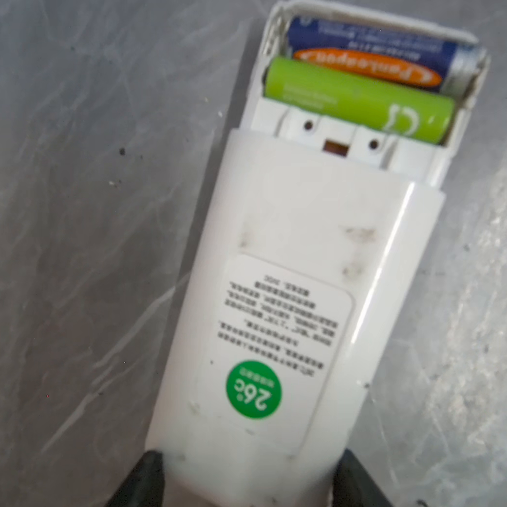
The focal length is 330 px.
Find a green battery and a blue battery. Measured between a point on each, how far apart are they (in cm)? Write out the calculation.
Green battery: pixel (382, 105), depth: about 7.4 cm
Blue battery: pixel (421, 61), depth: about 7.4 cm
Offset in the image plane: about 1.3 cm
Depth offset = 7.4 - 7.4 = 0.0 cm
Straight-line distance = sqrt(offset in the image plane^2 + depth offset^2) = sqrt(1.3^2 + 0.0^2) = 1.3 cm
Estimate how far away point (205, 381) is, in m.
0.085
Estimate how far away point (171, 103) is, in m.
0.101
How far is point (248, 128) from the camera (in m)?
0.081
